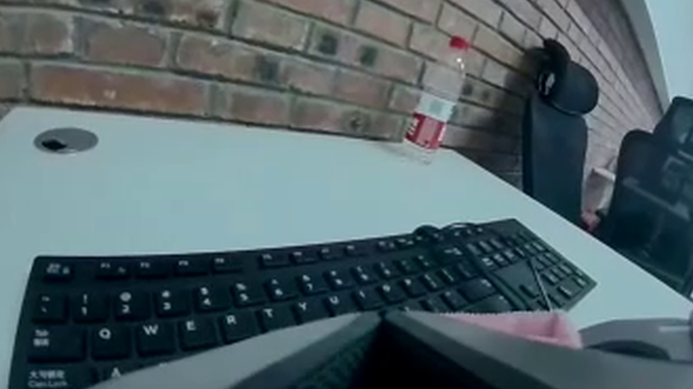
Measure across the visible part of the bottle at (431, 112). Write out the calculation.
Real size ≈ 21.5 cm
Edge pixels: (417, 158), (457, 36)
Size in the image = √((457 − 417)² + (158 − 36)²) = 128 px
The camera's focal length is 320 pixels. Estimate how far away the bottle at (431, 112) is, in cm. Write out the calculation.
Distance = focal length × real size ÷ size in the image = 320 × 21.5 ÷ 128 = 53.8 cm
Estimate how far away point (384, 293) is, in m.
0.188
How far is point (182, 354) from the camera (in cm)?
11.1
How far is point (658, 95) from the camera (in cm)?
197.0
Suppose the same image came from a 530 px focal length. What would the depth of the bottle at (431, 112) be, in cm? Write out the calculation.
Distance = focal length × real size ÷ size in the image = 530 × 21.5 ÷ 128 = 89.0 cm
